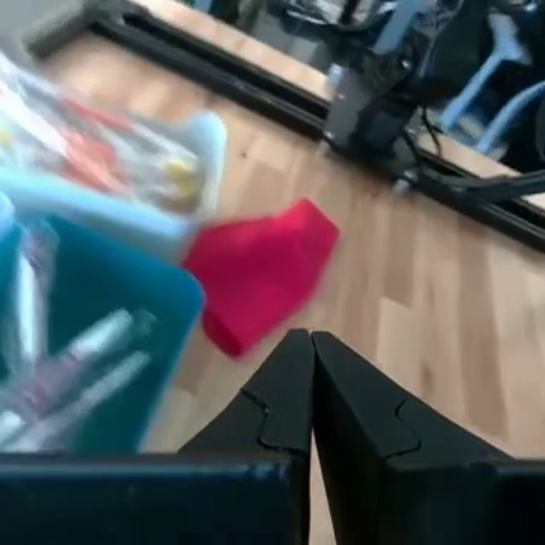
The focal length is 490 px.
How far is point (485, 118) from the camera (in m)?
1.96
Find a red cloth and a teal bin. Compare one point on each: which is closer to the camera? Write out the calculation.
Red cloth: pixel (256, 259), depth ≈ 41.7 cm
Teal bin: pixel (108, 277), depth ≈ 33.6 cm
Comparison: 33.6 < 41.7
Closer: teal bin
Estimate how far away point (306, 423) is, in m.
0.07
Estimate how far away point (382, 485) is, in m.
0.06
